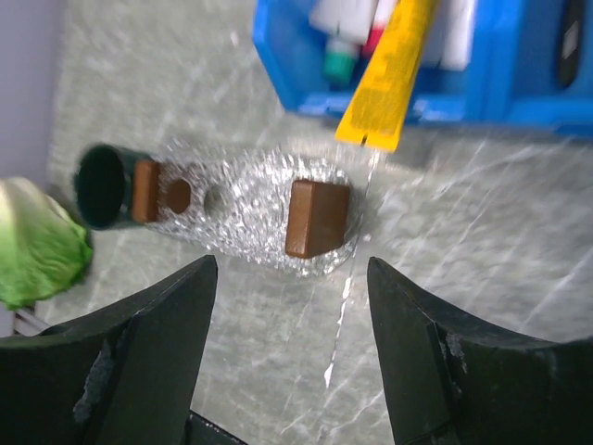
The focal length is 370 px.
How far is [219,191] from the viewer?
0.404 metres

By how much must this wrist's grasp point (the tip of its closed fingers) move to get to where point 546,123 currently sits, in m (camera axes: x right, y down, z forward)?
(0.156, -0.078, 0.074)

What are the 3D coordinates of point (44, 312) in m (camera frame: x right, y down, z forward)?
(-0.415, 0.148, 0.577)

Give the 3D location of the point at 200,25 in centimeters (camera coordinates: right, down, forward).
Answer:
(-11.8, -22.4, 41.6)

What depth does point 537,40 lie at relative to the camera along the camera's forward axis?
25.7 cm

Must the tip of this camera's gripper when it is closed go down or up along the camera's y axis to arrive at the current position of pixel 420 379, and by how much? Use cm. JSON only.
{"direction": "down", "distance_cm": 1.7}

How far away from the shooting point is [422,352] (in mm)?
80

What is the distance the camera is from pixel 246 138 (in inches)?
15.40

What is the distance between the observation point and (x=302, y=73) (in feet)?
0.970

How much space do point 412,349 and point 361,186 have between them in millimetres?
256

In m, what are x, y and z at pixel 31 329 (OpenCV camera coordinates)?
(-0.445, 0.178, 0.589)

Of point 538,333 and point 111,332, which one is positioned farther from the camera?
point 538,333

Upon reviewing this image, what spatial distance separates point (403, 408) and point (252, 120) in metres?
0.340

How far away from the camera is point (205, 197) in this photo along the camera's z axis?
12.98 inches

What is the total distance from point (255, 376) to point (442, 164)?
0.945 feet

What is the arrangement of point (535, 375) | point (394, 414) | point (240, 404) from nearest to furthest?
point (535, 375), point (394, 414), point (240, 404)

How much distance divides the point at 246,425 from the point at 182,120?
355 millimetres

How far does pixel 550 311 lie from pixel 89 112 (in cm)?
58.8

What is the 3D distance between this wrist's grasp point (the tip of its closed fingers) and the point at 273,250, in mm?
230

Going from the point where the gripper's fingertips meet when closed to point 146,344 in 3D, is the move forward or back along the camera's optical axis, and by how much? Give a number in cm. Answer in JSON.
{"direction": "back", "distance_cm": 6.5}

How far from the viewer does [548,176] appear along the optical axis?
0.881 ft

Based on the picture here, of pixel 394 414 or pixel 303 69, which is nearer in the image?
pixel 394 414

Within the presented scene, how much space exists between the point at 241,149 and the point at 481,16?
263 mm

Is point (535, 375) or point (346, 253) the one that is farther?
point (346, 253)

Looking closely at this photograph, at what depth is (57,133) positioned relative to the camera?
1.799 ft

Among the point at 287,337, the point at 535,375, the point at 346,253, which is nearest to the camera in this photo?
the point at 535,375

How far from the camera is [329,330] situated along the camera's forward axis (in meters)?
0.352
